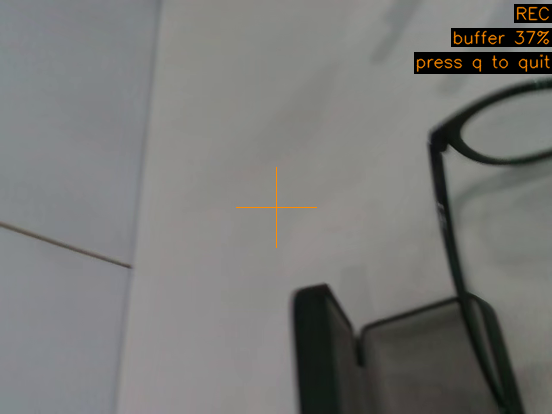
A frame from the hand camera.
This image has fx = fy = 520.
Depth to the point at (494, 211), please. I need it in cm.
24.8 centimetres.
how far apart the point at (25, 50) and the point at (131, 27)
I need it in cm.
14.0 centimetres.
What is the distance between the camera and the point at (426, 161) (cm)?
28.2 centimetres.
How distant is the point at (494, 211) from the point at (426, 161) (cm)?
4.9 centimetres.
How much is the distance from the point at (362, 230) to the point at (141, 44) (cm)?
37.9 centimetres.
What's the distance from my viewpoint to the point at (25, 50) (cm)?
45.1 centimetres.
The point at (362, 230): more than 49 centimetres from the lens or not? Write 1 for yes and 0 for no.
0
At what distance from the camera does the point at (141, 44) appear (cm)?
56.4 centimetres.
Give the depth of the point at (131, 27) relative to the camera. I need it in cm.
56.2 centimetres.
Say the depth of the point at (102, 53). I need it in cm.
51.6 centimetres.
